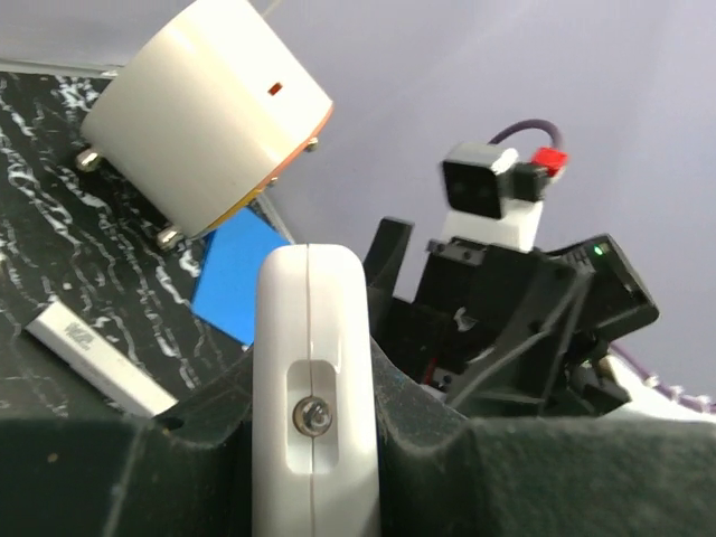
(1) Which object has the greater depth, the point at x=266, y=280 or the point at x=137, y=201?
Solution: the point at x=137, y=201
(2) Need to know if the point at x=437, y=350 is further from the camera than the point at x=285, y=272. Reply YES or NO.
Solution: YES
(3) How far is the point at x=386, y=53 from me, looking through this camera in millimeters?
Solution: ~768 mm
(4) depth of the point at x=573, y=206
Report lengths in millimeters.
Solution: ~738 mm
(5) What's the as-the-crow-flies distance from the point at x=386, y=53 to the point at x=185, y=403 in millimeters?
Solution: ~780 mm
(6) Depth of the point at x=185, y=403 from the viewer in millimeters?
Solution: ~81 mm
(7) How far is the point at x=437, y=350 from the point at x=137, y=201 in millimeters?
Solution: ~451 mm
